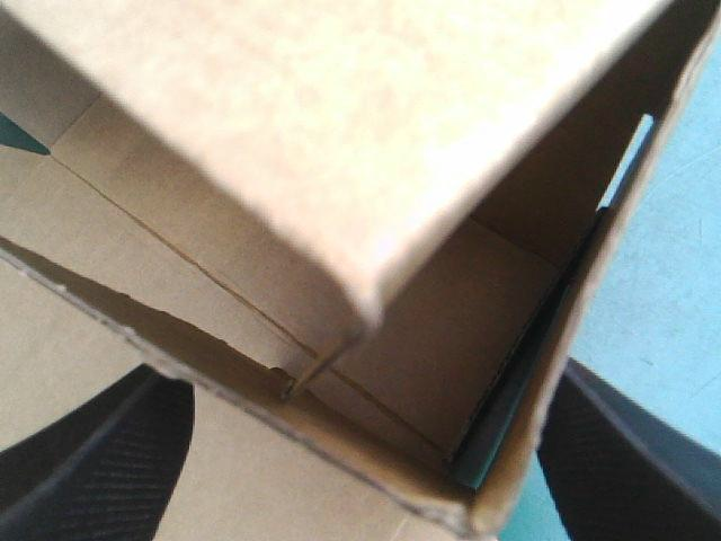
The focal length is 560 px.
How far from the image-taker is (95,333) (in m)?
0.28

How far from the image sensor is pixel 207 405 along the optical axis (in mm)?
257

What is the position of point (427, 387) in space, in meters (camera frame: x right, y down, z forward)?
(0.030, 0.063, 0.246)

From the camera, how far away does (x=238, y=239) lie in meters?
0.28

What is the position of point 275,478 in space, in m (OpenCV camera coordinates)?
(-0.036, 0.101, 0.242)

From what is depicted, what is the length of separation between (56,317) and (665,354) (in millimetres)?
288

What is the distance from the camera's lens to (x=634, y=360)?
0.775 feet

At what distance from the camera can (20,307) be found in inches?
11.54

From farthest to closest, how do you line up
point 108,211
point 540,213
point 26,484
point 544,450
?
point 108,211 → point 540,213 → point 544,450 → point 26,484

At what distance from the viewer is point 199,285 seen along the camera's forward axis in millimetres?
278

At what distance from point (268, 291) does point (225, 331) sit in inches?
1.09

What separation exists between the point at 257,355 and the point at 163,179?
115 mm

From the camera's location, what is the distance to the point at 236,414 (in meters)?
0.25

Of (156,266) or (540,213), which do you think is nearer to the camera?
(540,213)

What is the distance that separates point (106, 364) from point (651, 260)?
260 mm

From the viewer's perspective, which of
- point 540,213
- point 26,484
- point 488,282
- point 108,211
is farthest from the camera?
point 108,211

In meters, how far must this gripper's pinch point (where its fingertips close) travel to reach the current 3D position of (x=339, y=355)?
0.14

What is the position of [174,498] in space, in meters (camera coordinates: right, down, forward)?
(-0.081, 0.111, 0.245)

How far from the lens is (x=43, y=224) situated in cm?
30.9

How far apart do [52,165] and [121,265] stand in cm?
8.1

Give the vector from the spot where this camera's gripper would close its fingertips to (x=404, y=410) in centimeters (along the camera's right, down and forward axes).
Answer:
(1.9, 4.1, 12.1)

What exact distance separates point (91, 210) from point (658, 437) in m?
0.30

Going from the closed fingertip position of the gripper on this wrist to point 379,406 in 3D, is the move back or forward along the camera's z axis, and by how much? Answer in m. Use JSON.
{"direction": "forward", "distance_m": 0.126}

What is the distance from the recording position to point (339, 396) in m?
0.25

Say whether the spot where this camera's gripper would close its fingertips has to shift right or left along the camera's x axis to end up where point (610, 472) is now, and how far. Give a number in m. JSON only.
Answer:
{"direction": "right", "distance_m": 0.039}

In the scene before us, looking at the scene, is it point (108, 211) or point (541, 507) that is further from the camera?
point (108, 211)
